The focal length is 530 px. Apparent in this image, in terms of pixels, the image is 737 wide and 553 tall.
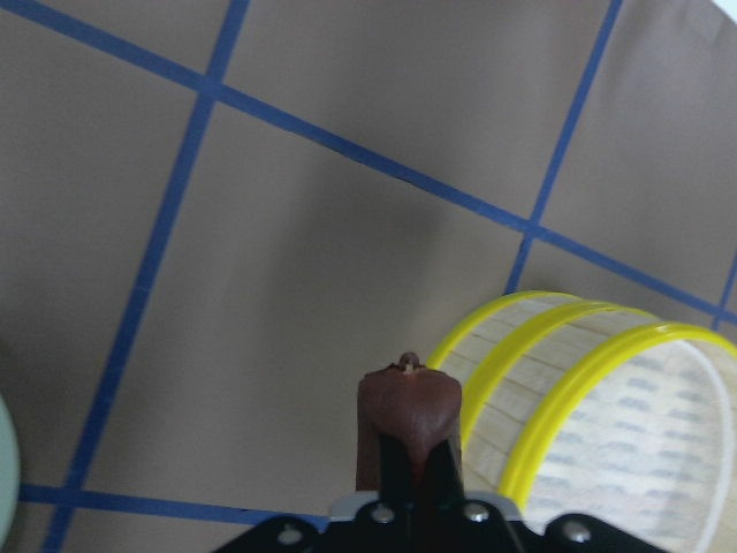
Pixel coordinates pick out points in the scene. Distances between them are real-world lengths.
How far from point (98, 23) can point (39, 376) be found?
18.6 cm

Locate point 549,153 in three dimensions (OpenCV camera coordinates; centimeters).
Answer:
(13.2, -9.1, 39.8)

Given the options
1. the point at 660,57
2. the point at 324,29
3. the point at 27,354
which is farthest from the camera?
the point at 660,57

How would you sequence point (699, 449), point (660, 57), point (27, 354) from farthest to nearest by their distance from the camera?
point (660, 57)
point (699, 449)
point (27, 354)

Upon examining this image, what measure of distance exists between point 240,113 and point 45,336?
16.0 centimetres

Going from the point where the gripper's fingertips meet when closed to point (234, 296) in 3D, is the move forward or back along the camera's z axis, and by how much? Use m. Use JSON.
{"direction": "forward", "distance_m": 0.156}

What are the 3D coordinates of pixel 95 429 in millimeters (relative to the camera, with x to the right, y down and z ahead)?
(-154, 85, 295)

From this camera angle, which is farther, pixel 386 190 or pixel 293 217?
pixel 386 190

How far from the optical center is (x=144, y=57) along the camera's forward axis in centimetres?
28.2

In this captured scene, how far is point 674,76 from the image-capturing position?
0.44 m

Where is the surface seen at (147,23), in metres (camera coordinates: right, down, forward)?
(-0.119, -0.133, 0.281)

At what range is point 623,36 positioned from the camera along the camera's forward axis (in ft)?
1.35

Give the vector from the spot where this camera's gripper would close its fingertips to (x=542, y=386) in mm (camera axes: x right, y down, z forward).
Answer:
(80, 1, 127)

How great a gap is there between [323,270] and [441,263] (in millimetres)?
87

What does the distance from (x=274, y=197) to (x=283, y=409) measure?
13.3 centimetres

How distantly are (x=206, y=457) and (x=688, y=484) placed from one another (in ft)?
1.08

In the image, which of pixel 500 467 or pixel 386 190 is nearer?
pixel 500 467

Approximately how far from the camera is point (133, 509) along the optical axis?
1.012 ft

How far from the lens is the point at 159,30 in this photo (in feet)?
0.93

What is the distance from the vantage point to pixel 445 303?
1.239ft

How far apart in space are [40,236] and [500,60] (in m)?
0.31

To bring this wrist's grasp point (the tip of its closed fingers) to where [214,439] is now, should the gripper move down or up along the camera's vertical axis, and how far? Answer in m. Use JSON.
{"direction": "down", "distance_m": 0.041}

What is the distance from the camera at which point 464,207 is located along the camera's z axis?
0.38m

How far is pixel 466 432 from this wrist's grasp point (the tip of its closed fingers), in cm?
16.0

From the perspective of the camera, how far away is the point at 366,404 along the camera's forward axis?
0.16m

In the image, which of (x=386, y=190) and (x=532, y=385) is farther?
(x=386, y=190)

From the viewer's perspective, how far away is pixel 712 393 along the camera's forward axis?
36.5 cm
